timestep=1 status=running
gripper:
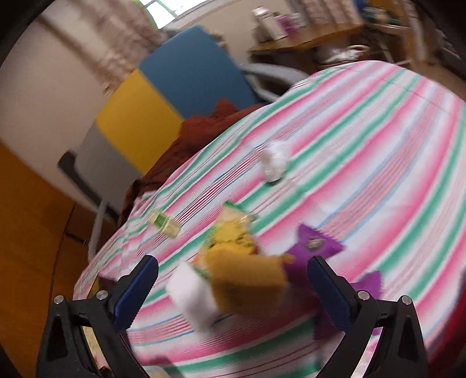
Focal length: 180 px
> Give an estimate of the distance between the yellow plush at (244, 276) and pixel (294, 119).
0.276 m
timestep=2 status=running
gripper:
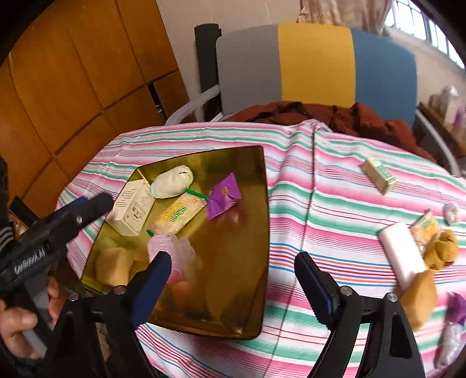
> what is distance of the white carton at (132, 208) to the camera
0.275 m
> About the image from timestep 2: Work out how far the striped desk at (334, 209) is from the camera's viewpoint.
0.241 m
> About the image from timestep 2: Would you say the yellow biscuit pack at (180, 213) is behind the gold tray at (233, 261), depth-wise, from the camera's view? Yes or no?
yes
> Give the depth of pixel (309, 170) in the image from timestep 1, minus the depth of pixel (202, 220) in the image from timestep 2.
-0.059 m
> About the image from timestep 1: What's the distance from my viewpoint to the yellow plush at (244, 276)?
0.133 m
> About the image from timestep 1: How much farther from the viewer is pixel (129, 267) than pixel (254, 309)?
0.200 m
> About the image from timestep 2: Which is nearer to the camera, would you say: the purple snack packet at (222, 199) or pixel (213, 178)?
the purple snack packet at (222, 199)
